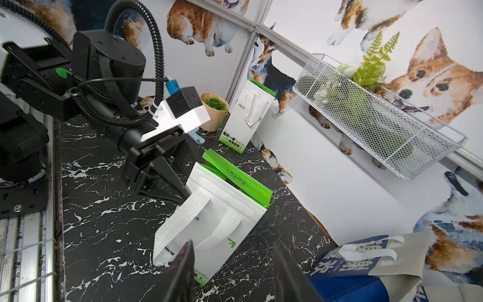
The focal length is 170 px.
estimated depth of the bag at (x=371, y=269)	33.6 cm.
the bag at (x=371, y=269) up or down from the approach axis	Down.
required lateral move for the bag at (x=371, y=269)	Right.
